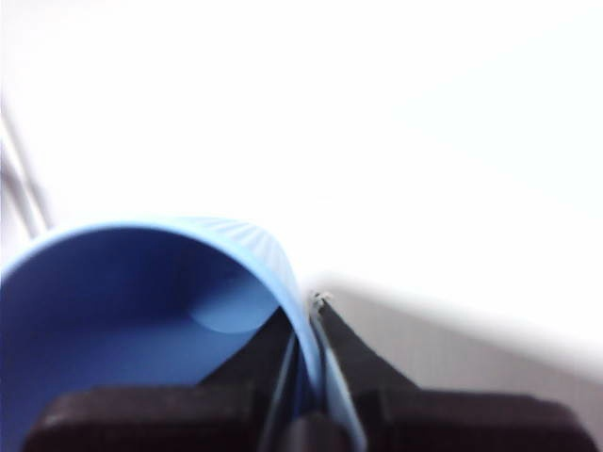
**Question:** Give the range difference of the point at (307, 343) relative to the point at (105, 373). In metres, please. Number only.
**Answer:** -0.056

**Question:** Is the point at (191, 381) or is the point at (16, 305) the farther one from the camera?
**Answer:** point at (191, 381)

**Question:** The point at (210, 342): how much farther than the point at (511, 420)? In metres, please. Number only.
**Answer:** 0.161

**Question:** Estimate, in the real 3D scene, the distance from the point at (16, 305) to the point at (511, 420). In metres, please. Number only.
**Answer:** 0.132

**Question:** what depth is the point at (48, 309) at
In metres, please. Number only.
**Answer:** 0.139

